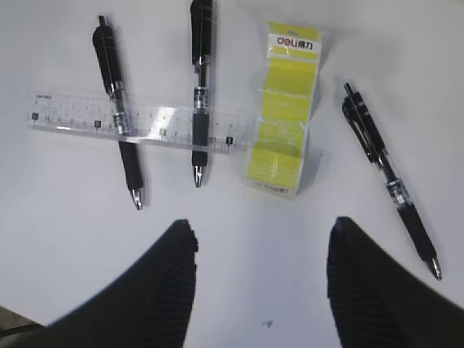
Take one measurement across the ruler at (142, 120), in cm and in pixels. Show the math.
Actual span ≈ 17.0 cm
Edges: (29, 106), (250, 135)
Span in pixels = √((250 − 29)² + (135 − 106)²) = 223 px
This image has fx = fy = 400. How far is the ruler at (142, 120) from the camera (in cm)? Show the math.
Depth = focal length × actual span ÷ span in pixels = 400 × 17.0 ÷ 223 = 30.5 cm
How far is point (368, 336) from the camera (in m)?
0.083
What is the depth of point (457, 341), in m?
0.062
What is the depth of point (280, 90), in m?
0.281
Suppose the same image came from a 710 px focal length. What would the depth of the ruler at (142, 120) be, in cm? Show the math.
Depth = focal length × actual span ÷ span in pixels = 710 × 17.0 ÷ 223 = 54.1 cm
